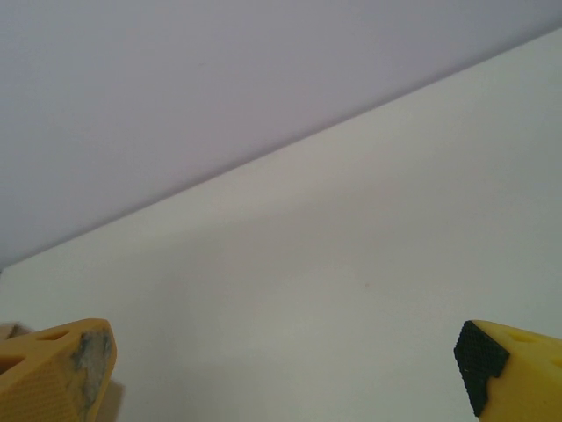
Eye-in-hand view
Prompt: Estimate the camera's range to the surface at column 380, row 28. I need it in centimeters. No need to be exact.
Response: 41

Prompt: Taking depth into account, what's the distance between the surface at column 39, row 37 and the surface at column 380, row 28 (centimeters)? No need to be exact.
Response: 40

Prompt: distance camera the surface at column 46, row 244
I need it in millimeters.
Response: 697

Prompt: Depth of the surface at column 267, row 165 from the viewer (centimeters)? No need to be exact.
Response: 54

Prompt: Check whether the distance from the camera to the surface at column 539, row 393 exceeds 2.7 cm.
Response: yes

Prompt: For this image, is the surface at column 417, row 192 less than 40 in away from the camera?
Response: yes

